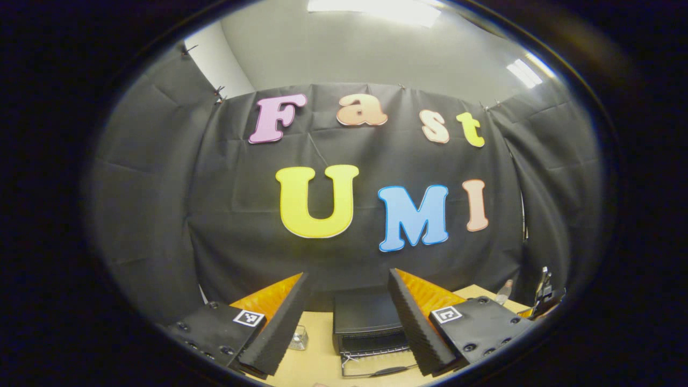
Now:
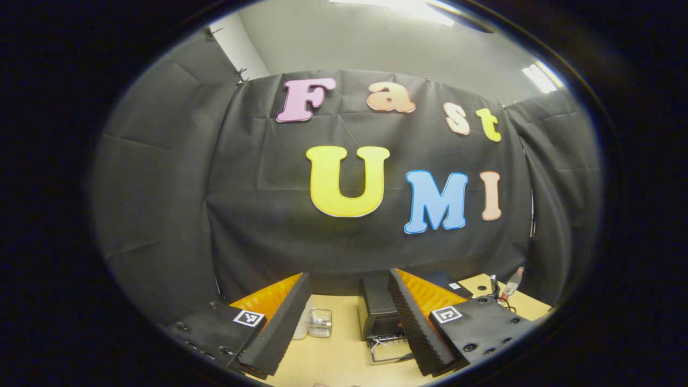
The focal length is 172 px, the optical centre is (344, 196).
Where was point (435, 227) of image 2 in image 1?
[414, 243]
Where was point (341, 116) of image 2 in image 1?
[310, 134]
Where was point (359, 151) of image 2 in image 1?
[327, 171]
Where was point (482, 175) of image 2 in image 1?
[465, 184]
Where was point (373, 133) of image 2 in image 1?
[343, 149]
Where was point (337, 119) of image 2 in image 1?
[306, 137]
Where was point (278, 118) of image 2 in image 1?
[250, 139]
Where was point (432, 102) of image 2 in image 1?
[407, 112]
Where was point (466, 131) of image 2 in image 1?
[445, 139]
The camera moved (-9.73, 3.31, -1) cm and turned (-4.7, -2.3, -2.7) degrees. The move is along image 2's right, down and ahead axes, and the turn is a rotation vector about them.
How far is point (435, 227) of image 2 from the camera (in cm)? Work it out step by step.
Same point in image 1: (414, 243)
Lens distortion: too large to triangulate
Depth ≈ 71.6 cm
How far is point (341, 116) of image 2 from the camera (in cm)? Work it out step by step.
Same point in image 1: (310, 134)
Lens distortion: too large to triangulate
Depth ≈ 73.2 cm
